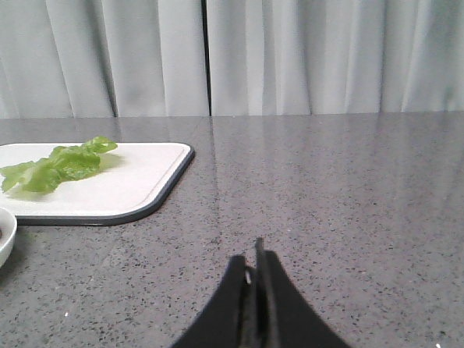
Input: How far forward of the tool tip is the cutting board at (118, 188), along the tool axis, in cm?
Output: 29.3
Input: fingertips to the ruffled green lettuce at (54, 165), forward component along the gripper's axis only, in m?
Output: 0.335
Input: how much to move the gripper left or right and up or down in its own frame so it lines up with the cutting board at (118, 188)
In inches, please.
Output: 5.8 to the left, then 3.5 down
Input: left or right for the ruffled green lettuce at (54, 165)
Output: left
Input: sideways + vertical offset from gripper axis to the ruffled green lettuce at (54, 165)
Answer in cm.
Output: 23.3 to the left, then 7.6 down
